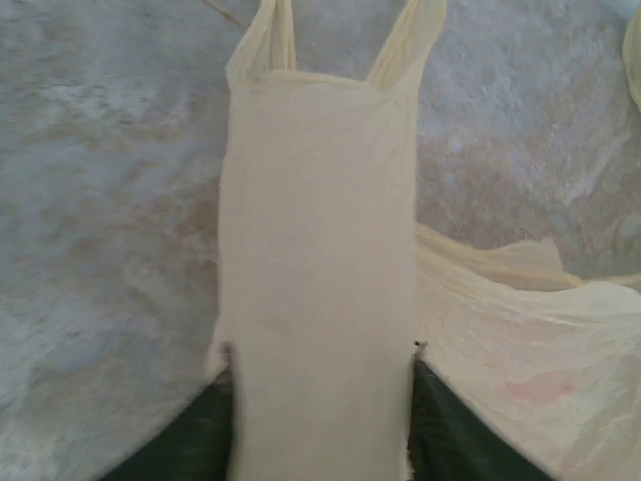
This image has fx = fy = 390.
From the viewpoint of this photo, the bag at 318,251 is 117 millimetres away.
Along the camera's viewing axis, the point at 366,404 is 95 millimetres out.
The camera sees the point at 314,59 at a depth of 157 millimetres.
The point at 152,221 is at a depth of 129 millimetres.
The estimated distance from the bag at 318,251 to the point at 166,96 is 76 millimetres.
